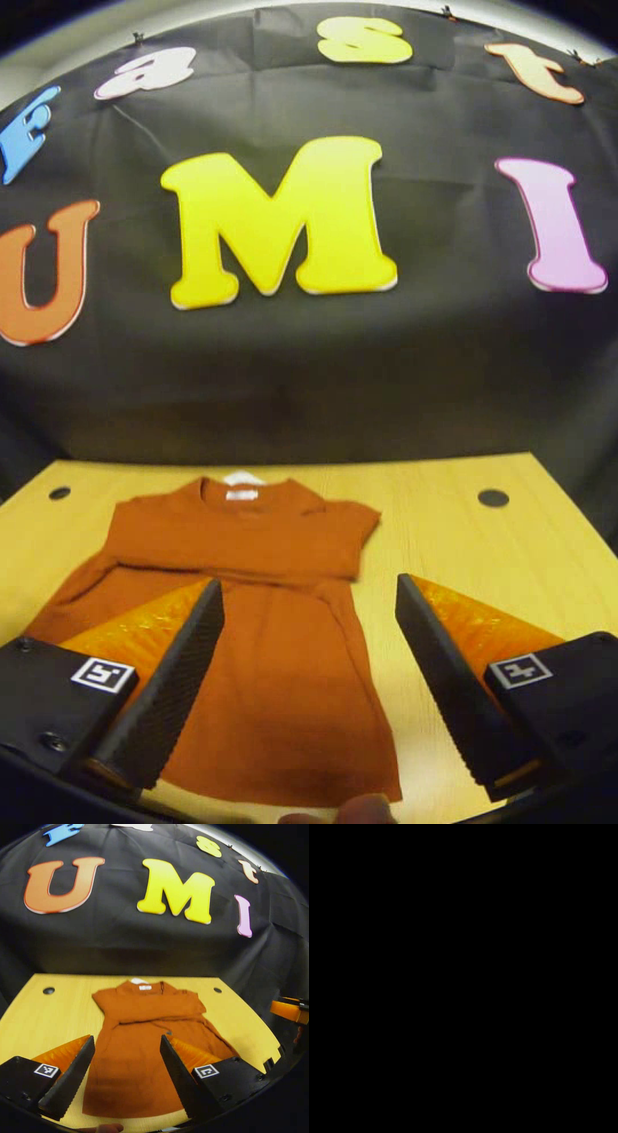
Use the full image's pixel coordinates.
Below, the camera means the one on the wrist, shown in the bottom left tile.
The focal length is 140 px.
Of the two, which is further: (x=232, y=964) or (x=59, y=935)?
(x=232, y=964)

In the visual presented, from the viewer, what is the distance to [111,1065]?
227 mm

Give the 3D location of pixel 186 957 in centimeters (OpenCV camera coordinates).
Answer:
(14.5, -10.3, 59.9)

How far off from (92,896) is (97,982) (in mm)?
388

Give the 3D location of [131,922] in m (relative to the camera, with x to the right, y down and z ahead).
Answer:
(-0.075, -0.223, 0.439)

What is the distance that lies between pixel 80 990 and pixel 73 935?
240mm

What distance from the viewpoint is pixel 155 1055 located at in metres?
0.277

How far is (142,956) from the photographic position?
538mm

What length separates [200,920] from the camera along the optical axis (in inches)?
19.39

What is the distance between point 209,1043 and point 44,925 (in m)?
0.692

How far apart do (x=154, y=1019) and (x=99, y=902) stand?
0.464 metres

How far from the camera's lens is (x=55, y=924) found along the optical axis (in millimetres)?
354

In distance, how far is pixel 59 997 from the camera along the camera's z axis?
402 mm

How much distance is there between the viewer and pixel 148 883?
1.221ft

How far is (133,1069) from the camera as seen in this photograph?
23.1 centimetres
